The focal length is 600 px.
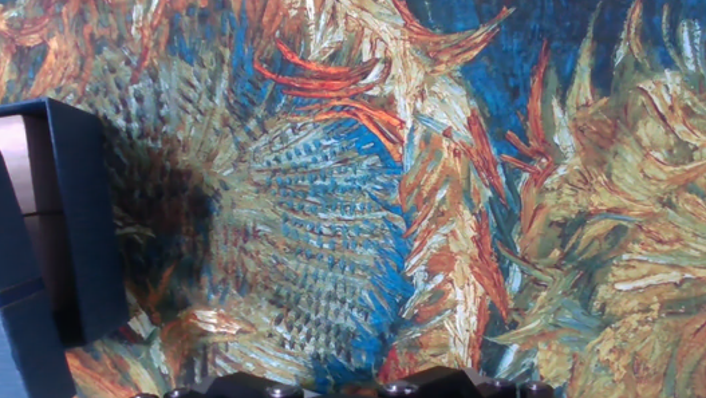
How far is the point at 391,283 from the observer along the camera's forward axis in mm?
426

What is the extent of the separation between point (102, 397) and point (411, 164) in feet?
0.886

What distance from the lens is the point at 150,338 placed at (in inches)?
16.61

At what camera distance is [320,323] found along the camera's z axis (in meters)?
0.424

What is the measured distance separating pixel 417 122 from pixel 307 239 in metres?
0.113

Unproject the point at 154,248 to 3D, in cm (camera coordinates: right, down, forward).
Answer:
(-13.9, 3.5, 42.3)

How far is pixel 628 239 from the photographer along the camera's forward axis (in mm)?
429

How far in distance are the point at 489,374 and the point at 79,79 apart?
1.159 feet

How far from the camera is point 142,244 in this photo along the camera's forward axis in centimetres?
42.3

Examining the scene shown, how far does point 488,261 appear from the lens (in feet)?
1.406

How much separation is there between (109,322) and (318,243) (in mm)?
145

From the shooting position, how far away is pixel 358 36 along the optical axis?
42.7 centimetres

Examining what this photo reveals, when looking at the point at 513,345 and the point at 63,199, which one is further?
the point at 513,345

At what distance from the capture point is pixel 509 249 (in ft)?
1.409

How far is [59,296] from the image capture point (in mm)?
358

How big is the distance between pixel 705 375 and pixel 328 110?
0.326 m

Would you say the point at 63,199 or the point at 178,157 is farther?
the point at 178,157

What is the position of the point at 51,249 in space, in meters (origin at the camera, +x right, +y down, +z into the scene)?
(-0.179, 0.030, 0.360)

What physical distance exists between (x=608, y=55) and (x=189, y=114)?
0.975ft

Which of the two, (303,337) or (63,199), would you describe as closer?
(63,199)

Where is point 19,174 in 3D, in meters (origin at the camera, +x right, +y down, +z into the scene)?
(-0.197, -0.014, 0.360)
